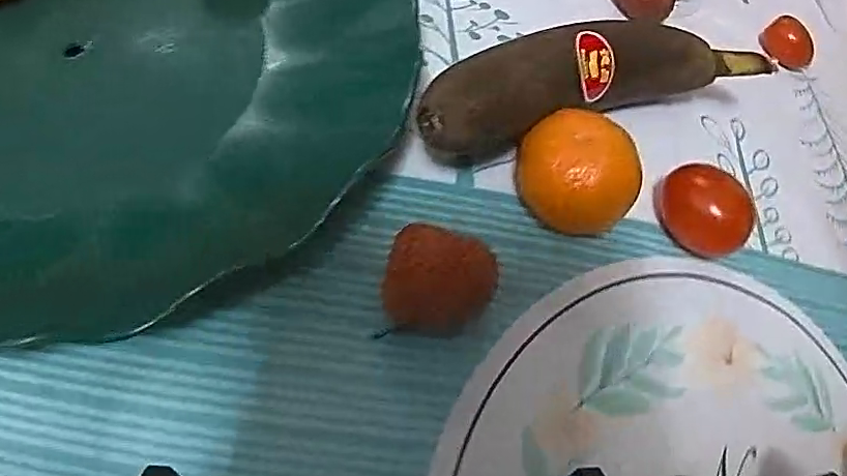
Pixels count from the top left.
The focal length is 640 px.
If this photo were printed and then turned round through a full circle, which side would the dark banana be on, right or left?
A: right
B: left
A
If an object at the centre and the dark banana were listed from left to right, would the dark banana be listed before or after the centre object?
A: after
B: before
A
